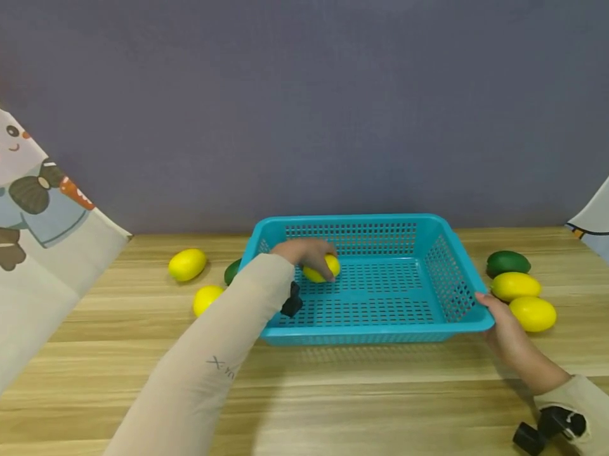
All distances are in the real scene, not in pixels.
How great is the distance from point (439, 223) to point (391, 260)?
12.9 cm

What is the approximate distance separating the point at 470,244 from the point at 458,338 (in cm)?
27.6

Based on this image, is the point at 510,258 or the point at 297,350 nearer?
the point at 297,350

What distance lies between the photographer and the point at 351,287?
538mm

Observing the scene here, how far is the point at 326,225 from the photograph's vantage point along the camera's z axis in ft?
1.856

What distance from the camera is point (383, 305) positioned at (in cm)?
49.8

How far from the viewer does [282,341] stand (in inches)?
16.98

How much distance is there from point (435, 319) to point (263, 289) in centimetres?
29.7

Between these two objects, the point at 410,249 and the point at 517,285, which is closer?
the point at 517,285

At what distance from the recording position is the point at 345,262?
58.8 centimetres

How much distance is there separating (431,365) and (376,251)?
0.804 feet

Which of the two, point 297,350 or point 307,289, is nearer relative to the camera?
point 297,350

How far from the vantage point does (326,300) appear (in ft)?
1.701

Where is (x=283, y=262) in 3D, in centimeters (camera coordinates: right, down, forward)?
(-2.7, 5.0, 39.5)

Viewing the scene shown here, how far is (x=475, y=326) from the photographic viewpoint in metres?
0.363

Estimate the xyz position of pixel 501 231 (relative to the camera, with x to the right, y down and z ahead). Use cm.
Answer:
(47.3, 0.9, 66.4)

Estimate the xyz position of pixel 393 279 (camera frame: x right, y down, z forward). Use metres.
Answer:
(0.167, 0.109, 0.543)

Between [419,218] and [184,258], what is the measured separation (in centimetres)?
44.3

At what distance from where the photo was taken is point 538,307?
0.417 m

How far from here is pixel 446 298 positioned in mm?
460

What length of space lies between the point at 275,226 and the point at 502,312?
387mm
